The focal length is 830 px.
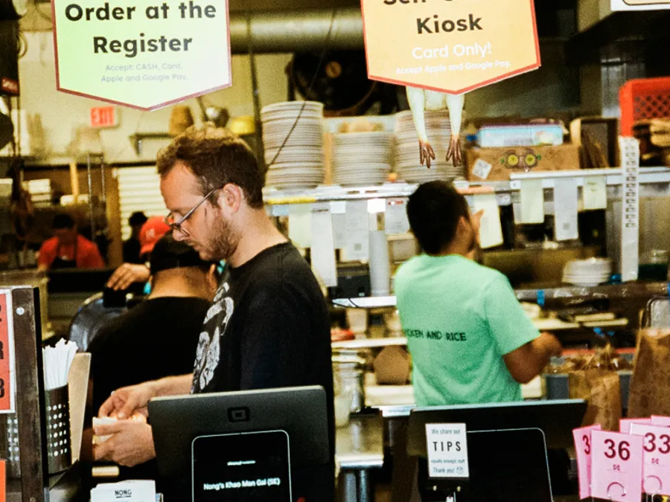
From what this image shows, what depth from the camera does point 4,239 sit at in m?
8.16

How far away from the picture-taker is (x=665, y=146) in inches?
171

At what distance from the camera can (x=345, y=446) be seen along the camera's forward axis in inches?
141

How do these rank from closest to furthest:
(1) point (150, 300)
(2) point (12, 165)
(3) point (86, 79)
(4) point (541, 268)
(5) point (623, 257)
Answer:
(3) point (86, 79) < (1) point (150, 300) < (5) point (623, 257) < (4) point (541, 268) < (2) point (12, 165)

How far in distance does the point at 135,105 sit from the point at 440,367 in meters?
1.67

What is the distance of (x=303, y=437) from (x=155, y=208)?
7801mm

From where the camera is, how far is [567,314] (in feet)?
16.0

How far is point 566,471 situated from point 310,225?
7.58 ft

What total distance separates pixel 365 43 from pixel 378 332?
2794 millimetres

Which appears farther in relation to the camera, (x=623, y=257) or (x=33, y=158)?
(x=33, y=158)

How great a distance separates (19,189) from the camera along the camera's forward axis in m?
7.65

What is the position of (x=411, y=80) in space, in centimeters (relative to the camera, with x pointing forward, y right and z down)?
(227, 21, -46)

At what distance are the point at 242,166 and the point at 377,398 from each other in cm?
213

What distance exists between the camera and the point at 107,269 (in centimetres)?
757

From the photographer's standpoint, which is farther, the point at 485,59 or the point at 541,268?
the point at 541,268

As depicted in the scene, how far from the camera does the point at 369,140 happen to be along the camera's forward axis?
4.23 m

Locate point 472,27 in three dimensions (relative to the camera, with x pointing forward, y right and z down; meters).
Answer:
(2.28, 0.38, -0.61)

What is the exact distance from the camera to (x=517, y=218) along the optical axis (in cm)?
445

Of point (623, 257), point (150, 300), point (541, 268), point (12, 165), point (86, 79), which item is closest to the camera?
point (86, 79)

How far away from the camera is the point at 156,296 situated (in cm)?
344

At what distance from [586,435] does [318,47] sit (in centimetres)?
496

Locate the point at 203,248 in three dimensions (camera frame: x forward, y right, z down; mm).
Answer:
(2462, -391, -9)

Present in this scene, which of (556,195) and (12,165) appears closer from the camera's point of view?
(556,195)
